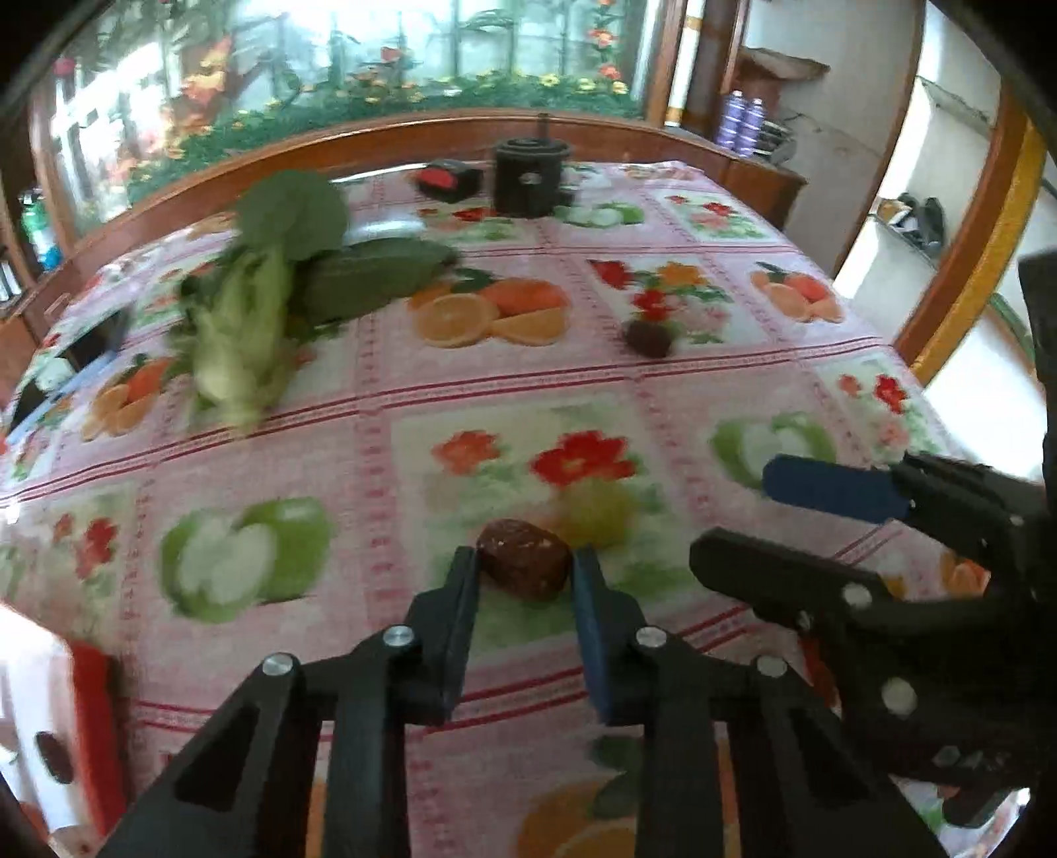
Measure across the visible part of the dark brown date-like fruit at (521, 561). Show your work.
Physical size ~ 2.3 cm
Endpoints: (508, 593), (537, 526)
Apparent size = sqrt((537 - 508)**2 + (593 - 526)**2) = 73 px
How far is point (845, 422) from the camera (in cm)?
18.1
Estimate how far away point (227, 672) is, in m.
0.096
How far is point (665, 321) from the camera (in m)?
0.215
